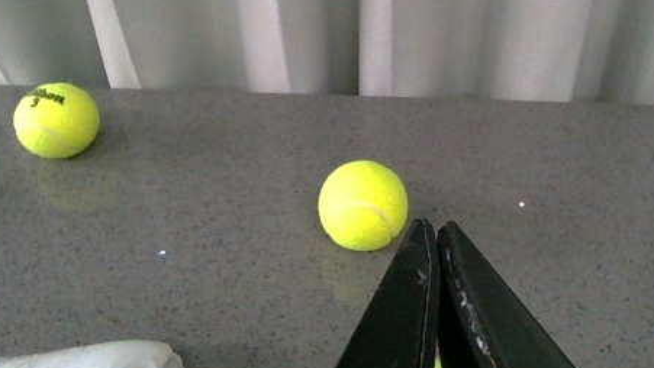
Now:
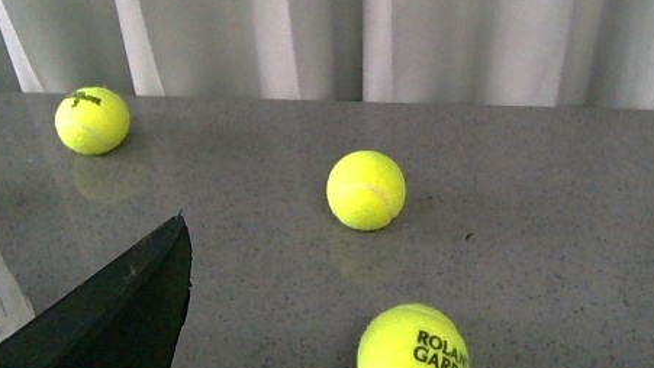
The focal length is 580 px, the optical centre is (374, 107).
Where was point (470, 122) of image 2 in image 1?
[477, 120]
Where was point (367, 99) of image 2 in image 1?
[364, 92]
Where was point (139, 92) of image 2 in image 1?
[113, 83]
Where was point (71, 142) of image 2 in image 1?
[32, 146]
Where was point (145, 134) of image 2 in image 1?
[118, 133]
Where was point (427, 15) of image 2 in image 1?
[430, 1]
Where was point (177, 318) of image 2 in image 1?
on the gripper
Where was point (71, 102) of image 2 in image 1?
[31, 101]
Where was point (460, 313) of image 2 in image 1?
hidden
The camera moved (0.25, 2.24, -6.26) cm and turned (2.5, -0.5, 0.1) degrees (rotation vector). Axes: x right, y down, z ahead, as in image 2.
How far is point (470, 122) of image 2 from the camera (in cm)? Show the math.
Match in image 1: (477, 120)
Lens distortion: small
With the camera's turn undone = (477, 120) rotated by (-2.5, 0.5, -0.1) degrees = (482, 145)
Parallax in y = 145 − 122 = 23 px
Pixels from centre = 145 − 107 = 38 px
Depth = (focal length × move down − pixels from centre × move ahead) / parallax = (580 × 2.24 − 38 × (-6.26)) / 23 = (1299.2 − (-237.88)) / 23 = 1537.08 / 23 = 66.8 cm
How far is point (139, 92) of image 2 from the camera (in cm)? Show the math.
Match in image 1: (113, 83)
Lens distortion: small
With the camera's turn undone = (113, 83) rotated by (-2.5, 0.5, -0.1) degrees = (119, 109)
Parallax in x = 119 − 139 = -20 px
Pixels from centre = 119 − 374 = -255 px
Depth = (focal length × move right − pixels from centre × move ahead) / parallax = (580 × 0.25 − (-255) × (-6.26)) / (-20) = (145 − 1596.3) / (-20) = -1451.3 / (-20) = 72.6 cm
